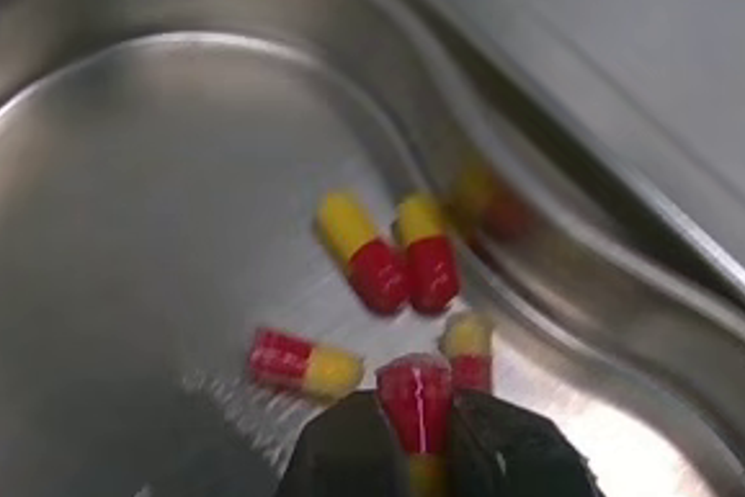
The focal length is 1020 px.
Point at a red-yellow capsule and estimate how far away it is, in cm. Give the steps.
Pixel: (421, 230)
Endpoints: (415, 197), (440, 313)
Apparent size = √((440 - 415)² + (313 - 197)²) = 119 px
Real size ≈ 2.0 cm
Depth = focal length × real size / apparent size = 1020 × 2.0 / 119 = 17.1 cm
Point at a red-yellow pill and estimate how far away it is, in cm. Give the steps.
Pixel: (369, 263)
Endpoints: (328, 193), (397, 308)
Apparent size = √((397 - 328)² + (308 - 193)²) = 134 px
Real size ≈ 2.3 cm
Depth = focal length × real size / apparent size = 1020 × 2.3 / 134 = 17.5 cm
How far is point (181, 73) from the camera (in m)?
0.174
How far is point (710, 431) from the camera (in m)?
0.152
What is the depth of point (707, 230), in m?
0.148
